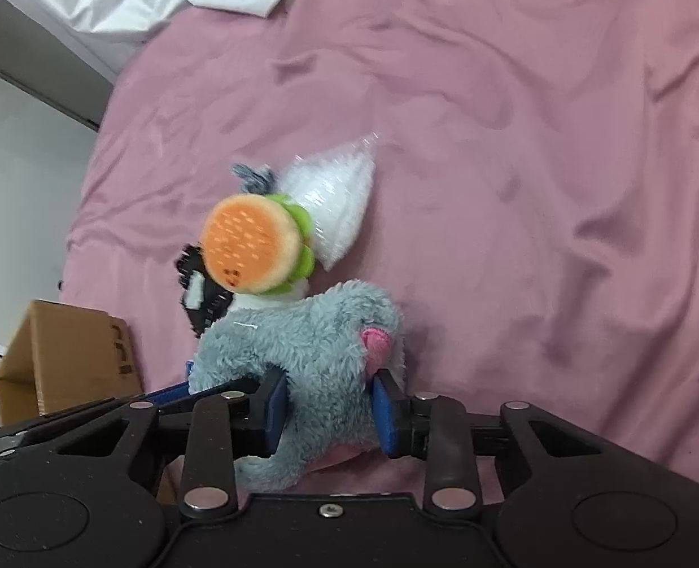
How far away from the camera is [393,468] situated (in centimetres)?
18.2

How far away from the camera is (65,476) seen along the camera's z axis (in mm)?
52

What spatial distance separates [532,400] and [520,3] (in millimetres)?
236

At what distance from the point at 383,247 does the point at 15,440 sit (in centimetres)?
20.5

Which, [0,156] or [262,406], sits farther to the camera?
[0,156]

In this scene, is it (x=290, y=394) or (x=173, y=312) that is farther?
(x=173, y=312)

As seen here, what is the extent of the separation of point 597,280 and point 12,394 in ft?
1.622

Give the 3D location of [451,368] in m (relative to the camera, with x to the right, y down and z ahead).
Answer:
(0.046, 0.038, 0.182)

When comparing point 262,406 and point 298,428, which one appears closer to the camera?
point 262,406

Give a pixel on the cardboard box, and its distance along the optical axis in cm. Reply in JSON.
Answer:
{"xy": [66, 355], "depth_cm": 26.8}

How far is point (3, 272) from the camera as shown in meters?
1.047

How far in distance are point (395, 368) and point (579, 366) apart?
7.6 cm

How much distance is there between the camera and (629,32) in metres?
0.157

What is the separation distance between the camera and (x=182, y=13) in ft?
1.572

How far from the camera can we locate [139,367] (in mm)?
324

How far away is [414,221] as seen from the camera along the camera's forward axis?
0.212m

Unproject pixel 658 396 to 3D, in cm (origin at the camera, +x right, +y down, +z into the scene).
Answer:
(12.4, 4.5, 13.0)

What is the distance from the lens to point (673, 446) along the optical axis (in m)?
0.122
